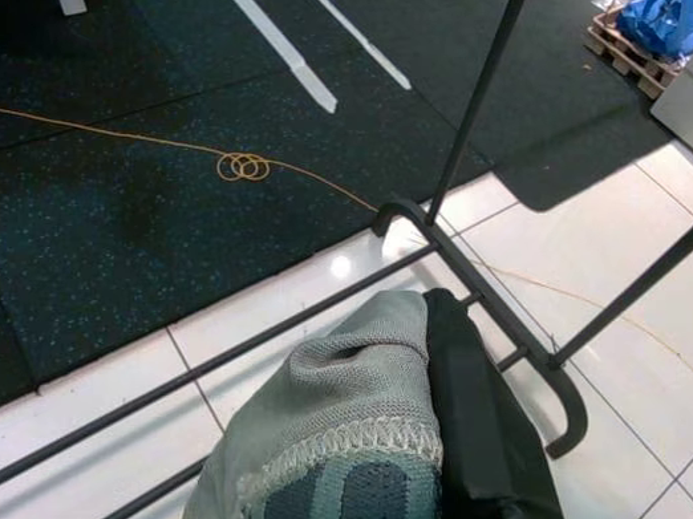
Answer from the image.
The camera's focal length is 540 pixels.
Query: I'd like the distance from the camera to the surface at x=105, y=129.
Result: Around 39.4 inches
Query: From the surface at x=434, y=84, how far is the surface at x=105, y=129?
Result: Around 27.8 inches
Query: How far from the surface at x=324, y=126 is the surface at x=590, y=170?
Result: Around 23.8 inches
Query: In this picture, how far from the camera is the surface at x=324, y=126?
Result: Around 42.8 inches
